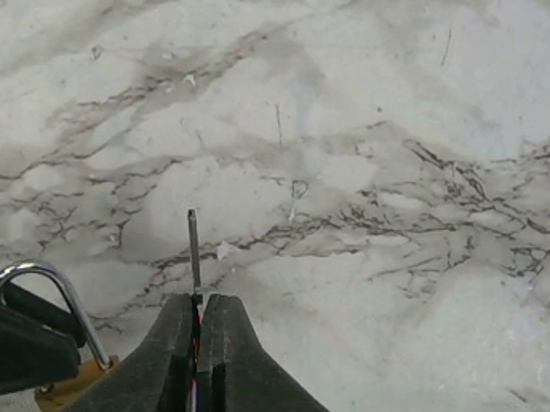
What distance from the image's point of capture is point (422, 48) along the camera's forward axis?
29.6 cm

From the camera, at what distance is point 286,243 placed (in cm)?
27.9

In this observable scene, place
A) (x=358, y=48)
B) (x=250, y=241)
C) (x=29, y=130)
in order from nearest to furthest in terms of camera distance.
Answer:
(x=250, y=241) < (x=358, y=48) < (x=29, y=130)

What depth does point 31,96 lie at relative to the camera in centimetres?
33.0

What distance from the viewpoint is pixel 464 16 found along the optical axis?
0.297 m

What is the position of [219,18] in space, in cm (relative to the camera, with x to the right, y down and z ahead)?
(-2.8, -9.5, 32.2)

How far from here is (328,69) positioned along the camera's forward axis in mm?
302

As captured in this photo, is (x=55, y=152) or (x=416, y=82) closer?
(x=416, y=82)

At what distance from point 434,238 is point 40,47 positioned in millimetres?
231

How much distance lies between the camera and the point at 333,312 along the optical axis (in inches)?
10.45

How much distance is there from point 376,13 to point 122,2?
0.444 feet

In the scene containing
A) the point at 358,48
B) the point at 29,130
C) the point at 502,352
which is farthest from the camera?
the point at 29,130

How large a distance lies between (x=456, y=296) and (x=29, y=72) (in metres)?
0.246

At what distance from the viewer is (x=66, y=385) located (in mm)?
200

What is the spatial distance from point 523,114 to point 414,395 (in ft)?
0.419

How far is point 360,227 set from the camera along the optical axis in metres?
0.275

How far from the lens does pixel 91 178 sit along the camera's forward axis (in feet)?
1.009

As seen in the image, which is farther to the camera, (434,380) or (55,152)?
(55,152)

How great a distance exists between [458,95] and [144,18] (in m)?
0.164

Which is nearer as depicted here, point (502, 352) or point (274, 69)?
point (502, 352)

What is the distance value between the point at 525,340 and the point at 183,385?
0.626 feet

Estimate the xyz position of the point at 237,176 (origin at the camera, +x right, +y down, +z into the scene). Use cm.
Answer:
(-1.8, -1.4, 29.3)

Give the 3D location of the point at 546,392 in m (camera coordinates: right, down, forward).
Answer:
(0.102, 0.071, 0.241)
